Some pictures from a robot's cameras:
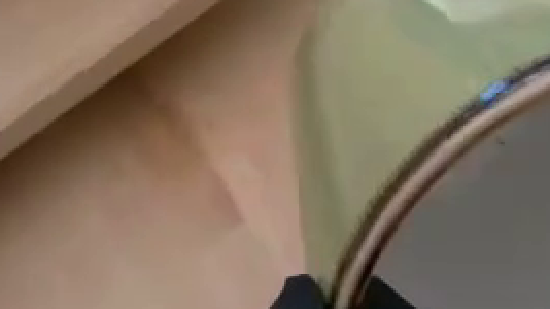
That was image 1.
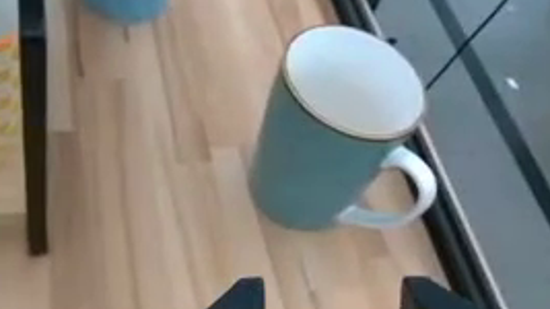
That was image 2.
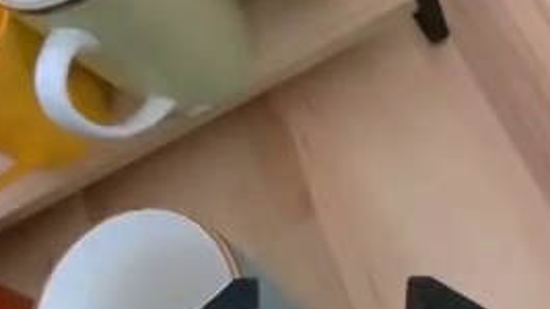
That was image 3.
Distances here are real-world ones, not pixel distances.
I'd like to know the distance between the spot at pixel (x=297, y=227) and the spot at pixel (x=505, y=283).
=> About 4.5in.
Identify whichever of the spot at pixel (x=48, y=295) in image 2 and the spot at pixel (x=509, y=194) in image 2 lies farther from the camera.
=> The more distant is the spot at pixel (x=509, y=194) in image 2.
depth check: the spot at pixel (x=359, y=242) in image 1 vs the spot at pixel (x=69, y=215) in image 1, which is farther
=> the spot at pixel (x=69, y=215) in image 1
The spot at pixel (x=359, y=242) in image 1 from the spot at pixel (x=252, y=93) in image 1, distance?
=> It comes to 7.8in.
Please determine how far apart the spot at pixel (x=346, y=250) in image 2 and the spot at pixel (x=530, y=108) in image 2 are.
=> The distance is about 68.2in.
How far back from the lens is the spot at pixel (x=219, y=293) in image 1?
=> 9.6in from the camera.
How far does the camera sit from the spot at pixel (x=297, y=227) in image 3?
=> About 14.7in.
